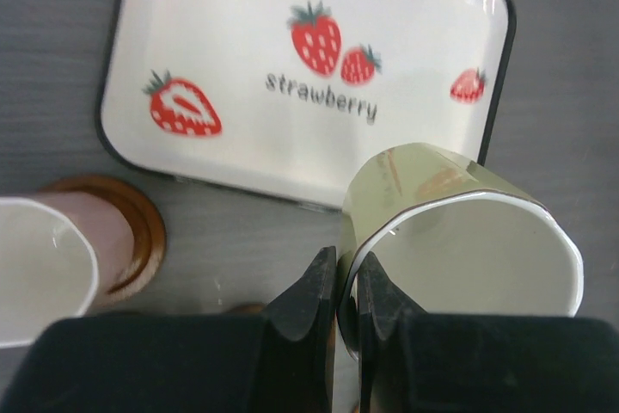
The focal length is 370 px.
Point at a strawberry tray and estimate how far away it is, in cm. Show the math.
Location: (264, 90)
Edges: (101, 103), (497, 103)
Apparent size = 497 - 101 = 396 px
Actual size ≈ 37.0 cm
Depth = focal length × actual size / apparent size = 370 × 37.0 / 396 = 34.6 cm
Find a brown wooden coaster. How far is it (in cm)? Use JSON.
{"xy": [112, 189], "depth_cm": 30.1}
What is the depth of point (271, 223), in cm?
35.1
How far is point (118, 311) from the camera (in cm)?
32.1
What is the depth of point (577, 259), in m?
0.122
